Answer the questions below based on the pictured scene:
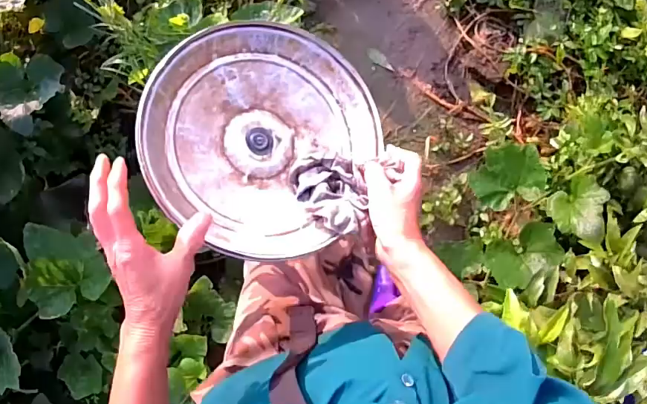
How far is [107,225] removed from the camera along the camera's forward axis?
1.135 ft

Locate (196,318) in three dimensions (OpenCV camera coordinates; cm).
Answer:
(-32.2, 30.3, 112.1)

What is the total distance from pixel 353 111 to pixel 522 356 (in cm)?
32.2

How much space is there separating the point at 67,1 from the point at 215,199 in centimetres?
109.6

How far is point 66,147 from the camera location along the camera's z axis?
1198 mm

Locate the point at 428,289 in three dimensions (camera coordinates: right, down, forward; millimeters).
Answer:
(96, 81, 409)

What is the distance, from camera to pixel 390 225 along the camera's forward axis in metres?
0.442

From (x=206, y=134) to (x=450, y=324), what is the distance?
307 millimetres

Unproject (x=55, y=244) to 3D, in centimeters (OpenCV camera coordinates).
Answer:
(-63.8, 11.7, 96.0)

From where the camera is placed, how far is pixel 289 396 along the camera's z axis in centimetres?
37.9

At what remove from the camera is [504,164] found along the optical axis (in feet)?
3.322

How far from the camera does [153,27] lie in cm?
101.4

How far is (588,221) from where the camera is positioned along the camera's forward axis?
2.753 feet

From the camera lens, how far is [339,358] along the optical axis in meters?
0.424

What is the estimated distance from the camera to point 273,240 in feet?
1.503

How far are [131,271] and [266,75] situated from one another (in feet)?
0.878
